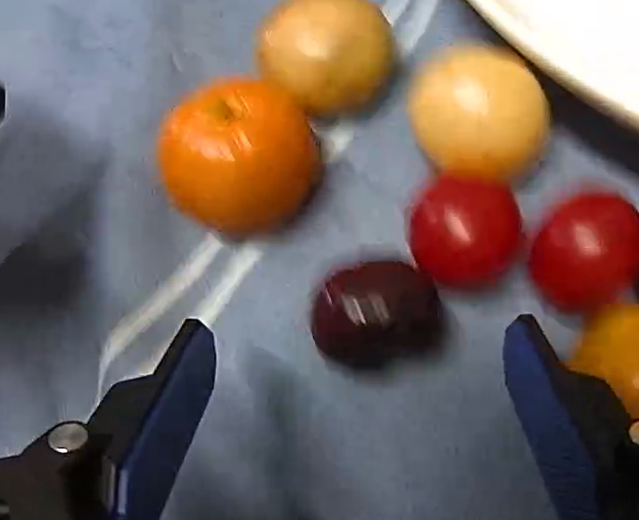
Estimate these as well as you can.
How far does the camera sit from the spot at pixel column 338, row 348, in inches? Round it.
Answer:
I'd say 5 in.
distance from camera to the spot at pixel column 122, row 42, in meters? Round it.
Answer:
The depth is 0.21 m.
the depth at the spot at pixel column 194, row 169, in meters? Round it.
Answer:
About 0.14 m.
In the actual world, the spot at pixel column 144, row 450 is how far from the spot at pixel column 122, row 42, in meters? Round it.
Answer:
Roughly 0.19 m in a straight line.
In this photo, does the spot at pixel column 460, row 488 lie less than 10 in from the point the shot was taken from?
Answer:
yes
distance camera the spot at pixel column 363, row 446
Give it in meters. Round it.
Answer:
Maybe 0.14 m.
